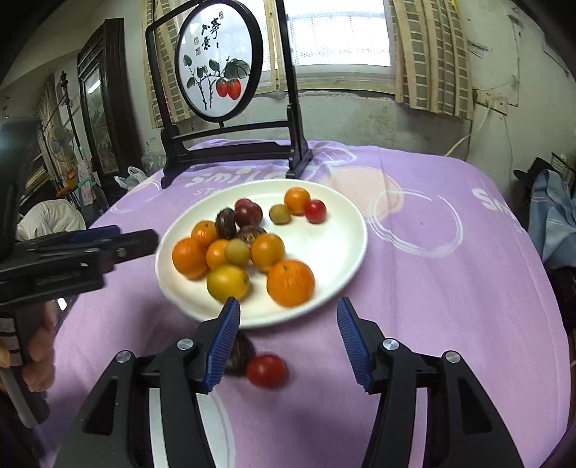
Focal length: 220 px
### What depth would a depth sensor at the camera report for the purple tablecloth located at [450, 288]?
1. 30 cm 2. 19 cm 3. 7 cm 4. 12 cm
2. 19 cm

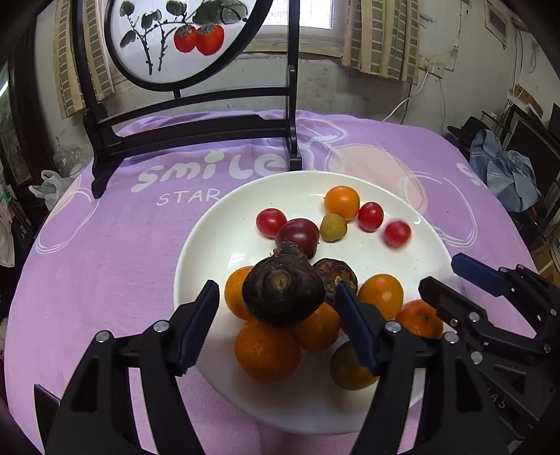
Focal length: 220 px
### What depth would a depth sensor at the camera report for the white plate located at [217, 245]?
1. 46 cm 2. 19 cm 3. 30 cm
2. 19 cm

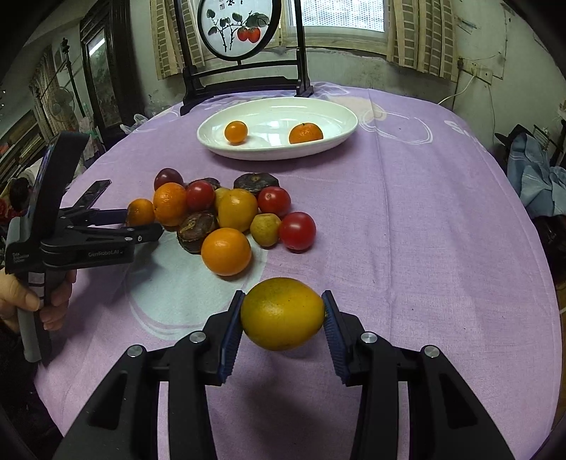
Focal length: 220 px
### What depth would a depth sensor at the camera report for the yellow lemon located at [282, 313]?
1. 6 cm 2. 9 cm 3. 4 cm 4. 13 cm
2. 9 cm

